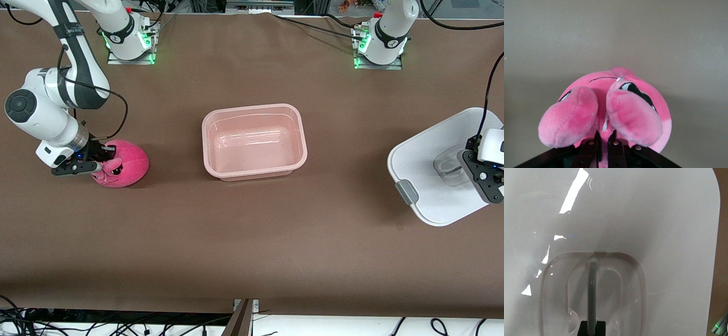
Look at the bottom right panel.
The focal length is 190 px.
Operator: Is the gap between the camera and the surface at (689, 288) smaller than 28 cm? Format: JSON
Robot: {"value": true}
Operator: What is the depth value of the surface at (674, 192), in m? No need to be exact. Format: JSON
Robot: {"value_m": 0.18}
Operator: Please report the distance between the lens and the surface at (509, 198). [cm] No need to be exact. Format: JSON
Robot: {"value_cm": 16}
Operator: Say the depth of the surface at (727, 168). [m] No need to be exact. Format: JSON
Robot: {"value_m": 0.49}
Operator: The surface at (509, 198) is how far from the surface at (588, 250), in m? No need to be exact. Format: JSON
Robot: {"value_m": 0.08}
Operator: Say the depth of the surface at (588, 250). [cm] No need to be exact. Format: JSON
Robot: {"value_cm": 18}
